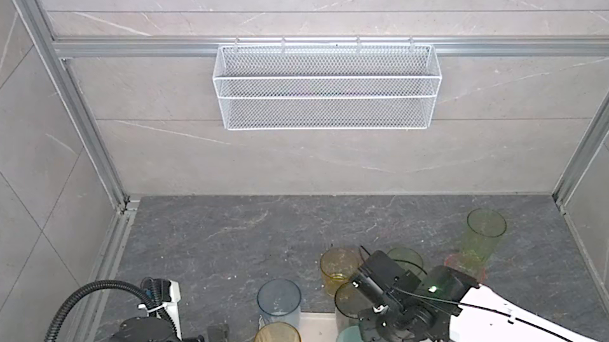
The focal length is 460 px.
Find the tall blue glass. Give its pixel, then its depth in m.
(280, 294), 0.874 m
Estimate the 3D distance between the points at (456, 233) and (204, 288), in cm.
62.6
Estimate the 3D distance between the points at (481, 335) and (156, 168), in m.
0.960
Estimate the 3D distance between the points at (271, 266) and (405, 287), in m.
0.532
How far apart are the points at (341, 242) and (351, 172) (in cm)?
19.7
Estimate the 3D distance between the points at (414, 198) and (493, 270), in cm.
28.0
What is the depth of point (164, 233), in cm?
115.7
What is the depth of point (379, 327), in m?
0.709
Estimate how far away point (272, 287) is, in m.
0.893
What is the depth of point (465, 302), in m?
0.537
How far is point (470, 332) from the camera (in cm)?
53.2
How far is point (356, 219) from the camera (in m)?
1.193
